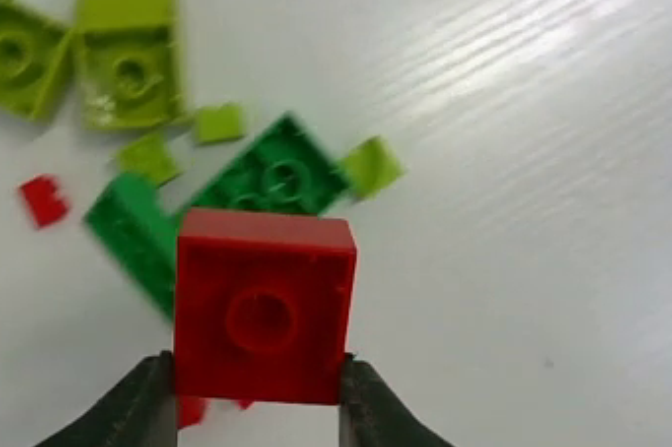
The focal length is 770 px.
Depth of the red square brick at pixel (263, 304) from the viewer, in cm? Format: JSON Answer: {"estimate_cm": 13.9}
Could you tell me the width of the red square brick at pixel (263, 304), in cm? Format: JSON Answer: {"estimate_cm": 3.1}
